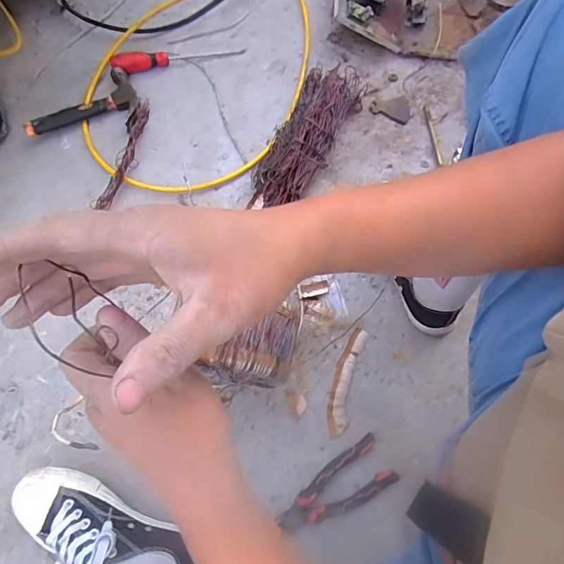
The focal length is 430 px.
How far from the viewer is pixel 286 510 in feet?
1.85

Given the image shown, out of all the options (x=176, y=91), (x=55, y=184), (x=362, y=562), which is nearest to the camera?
(x=362, y=562)

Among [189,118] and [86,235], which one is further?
[189,118]

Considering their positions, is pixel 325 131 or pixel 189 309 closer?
pixel 189 309

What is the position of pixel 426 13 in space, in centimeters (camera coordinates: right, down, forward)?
(28.6, -53.2, 84.9)

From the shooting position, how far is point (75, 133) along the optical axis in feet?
2.41

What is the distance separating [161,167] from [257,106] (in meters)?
0.21

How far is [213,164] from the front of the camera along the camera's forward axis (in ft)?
2.46

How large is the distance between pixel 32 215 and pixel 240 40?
50.9 cm

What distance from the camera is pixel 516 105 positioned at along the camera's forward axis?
36.2 cm

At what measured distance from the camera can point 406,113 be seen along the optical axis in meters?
0.81

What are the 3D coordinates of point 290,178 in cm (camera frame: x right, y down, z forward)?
(1.3, -16.5, 68.6)

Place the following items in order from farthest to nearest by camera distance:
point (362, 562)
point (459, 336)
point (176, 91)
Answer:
point (176, 91) > point (459, 336) > point (362, 562)

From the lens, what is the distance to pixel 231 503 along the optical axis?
0.23 m

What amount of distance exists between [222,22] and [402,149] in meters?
0.45

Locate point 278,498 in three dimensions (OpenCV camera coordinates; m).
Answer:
(-0.004, 0.287, 0.569)

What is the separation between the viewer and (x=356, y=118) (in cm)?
79.7

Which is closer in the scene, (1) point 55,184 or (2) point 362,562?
(2) point 362,562

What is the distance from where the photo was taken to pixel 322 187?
0.75 m

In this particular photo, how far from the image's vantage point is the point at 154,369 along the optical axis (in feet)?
0.59

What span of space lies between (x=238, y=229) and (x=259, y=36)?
0.79 m

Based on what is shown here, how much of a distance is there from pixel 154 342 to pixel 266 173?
1.832 ft

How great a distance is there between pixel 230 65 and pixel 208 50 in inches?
2.43
